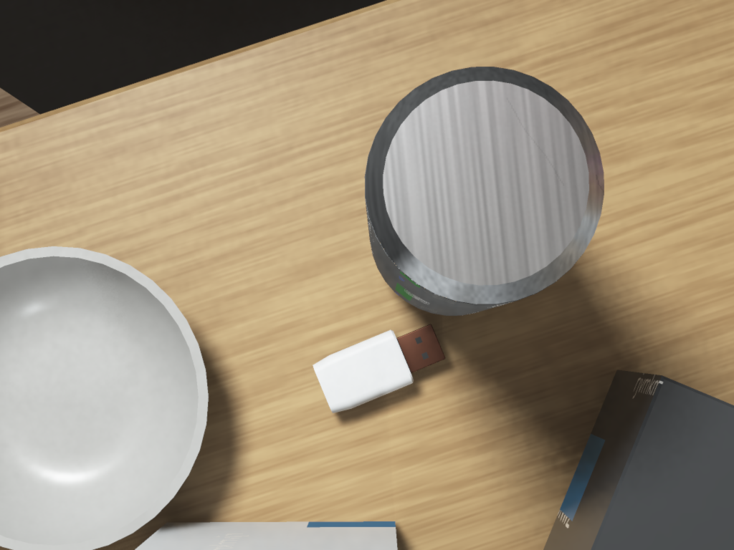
From the camera's viewpoint, the closer of the spot at pixel [97, 460] and the can near [481, 190] is the can near [481, 190].
The range from the camera to the bowl near [91, 399] is 0.406 m.
In this image, the depth of the spot at pixel [145, 513] is roughly 0.382 m.
From where the picture was taken, the spot at pixel [613, 189] is about 0.411 m away.
The plug near [375, 367] sits 0.399 m from the camera.
Of the two, the spot at pixel [628, 533] and the spot at pixel [259, 421], the farther is the spot at pixel [259, 421].
In this image, the depth of the spot at pixel [170, 498] is roughly 0.382 m.
